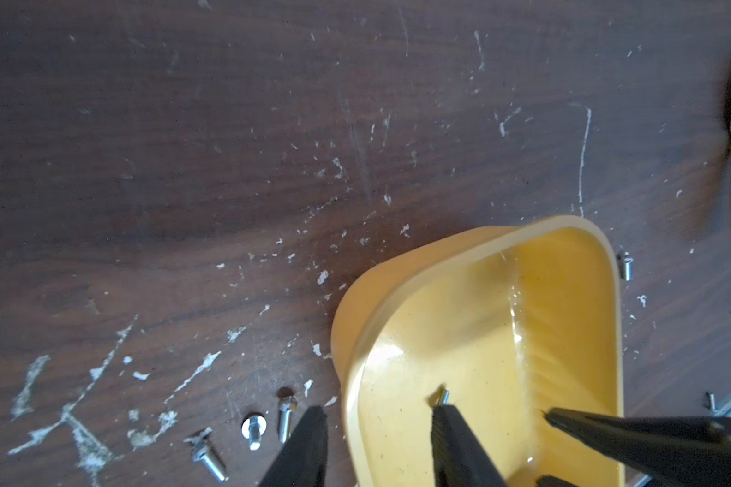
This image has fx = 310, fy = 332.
Question: How far are the tips of the gripper jaws from the screw at [254, 425] in millimetres?
Answer: 101 mm, roughly.

